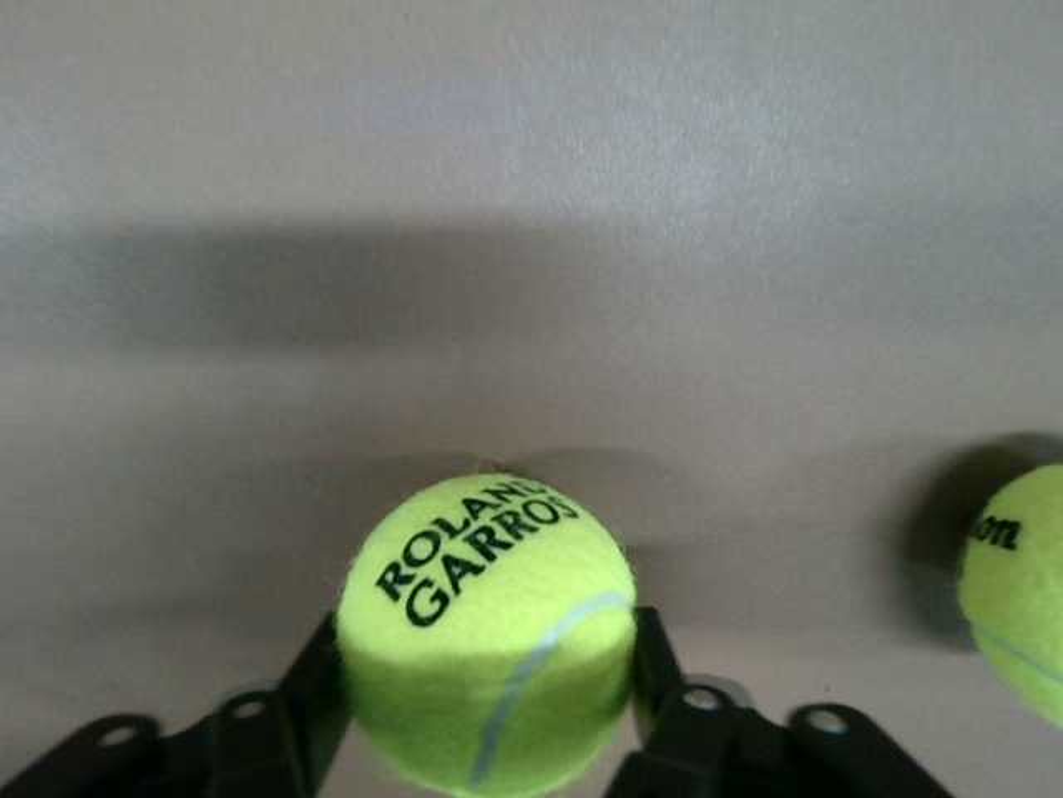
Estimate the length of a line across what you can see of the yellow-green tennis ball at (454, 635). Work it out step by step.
Physical size ≈ 6.0 cm
Edge pixels: (338, 635), (633, 635)
Size in pixels = 633 - 338 = 295 px
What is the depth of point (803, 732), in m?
0.10
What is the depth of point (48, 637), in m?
0.18
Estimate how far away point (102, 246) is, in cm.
15.1
